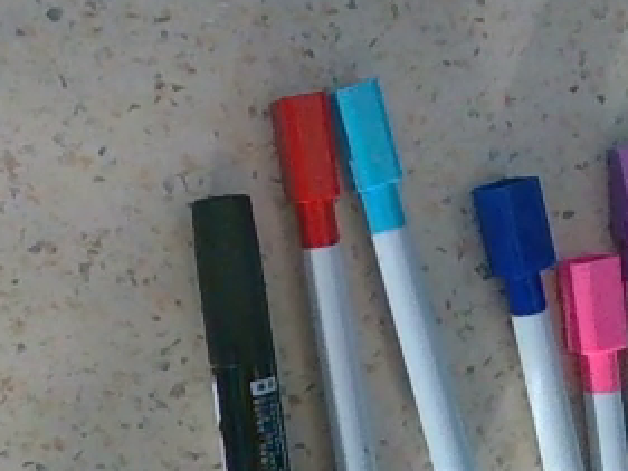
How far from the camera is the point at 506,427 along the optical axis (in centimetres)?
23.1

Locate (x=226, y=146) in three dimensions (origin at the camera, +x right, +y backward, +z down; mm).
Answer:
(-21, -205, -21)

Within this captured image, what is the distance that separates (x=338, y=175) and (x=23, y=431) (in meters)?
0.095

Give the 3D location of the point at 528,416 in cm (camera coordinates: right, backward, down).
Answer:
(5.6, -23.3, 4.8)

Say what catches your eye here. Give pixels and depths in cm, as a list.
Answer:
- dark blue cap (512, 228): 21.7 cm

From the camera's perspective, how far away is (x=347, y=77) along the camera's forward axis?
215 mm

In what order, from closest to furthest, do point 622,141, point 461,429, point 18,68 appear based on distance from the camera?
point 18,68, point 461,429, point 622,141

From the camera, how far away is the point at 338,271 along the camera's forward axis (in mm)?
205

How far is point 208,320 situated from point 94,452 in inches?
1.62

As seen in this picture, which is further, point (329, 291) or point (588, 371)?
point (588, 371)

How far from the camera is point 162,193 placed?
199 mm

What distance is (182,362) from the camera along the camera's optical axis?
0.201m

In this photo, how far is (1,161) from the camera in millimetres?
187

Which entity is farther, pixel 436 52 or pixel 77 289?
pixel 436 52

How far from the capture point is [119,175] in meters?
0.196

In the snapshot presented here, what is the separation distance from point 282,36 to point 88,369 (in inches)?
3.54

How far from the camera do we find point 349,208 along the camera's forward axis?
0.214 metres

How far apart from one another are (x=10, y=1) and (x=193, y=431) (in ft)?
0.348
